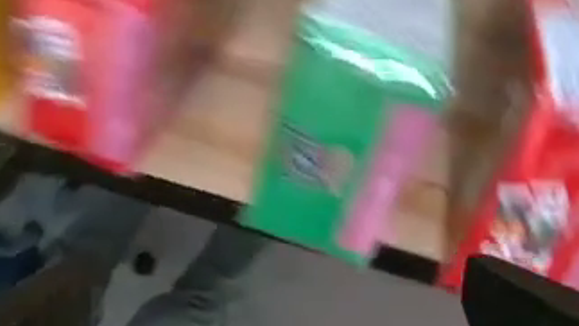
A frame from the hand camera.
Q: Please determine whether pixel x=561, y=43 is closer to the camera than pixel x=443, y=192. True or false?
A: true
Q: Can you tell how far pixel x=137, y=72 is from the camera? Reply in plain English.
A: The estimated depth of pixel x=137, y=72 from the camera is 16.9 cm.
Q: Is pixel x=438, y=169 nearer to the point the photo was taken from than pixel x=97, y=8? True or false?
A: false
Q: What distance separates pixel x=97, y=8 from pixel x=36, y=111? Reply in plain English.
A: The actual distance between pixel x=97, y=8 and pixel x=36, y=111 is close to 4.9 cm.
